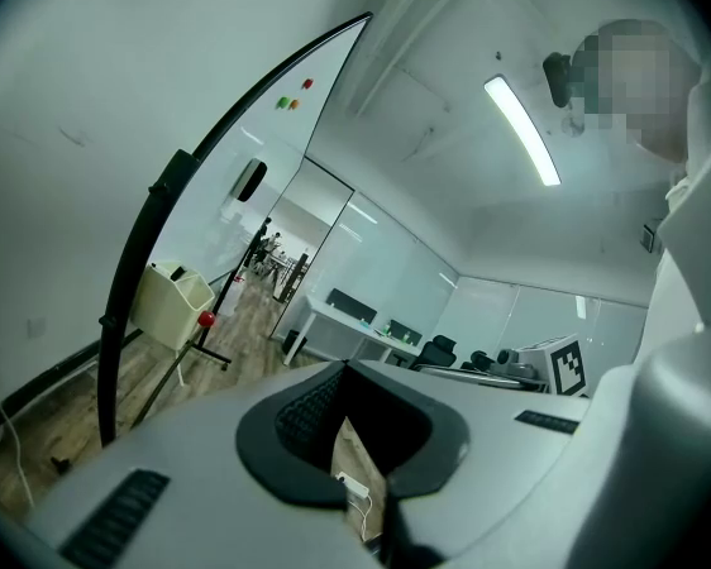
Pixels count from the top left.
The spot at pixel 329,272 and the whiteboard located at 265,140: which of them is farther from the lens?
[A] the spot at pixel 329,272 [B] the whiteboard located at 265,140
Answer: A
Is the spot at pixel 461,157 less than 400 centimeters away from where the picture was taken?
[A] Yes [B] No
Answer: A
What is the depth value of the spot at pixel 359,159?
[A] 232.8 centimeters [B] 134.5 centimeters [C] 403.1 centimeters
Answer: A
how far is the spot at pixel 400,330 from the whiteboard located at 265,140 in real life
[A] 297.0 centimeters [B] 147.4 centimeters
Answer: A
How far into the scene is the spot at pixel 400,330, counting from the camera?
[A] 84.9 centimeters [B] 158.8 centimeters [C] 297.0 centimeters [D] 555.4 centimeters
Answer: C
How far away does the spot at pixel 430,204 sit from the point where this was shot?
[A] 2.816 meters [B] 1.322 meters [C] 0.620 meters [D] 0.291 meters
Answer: A
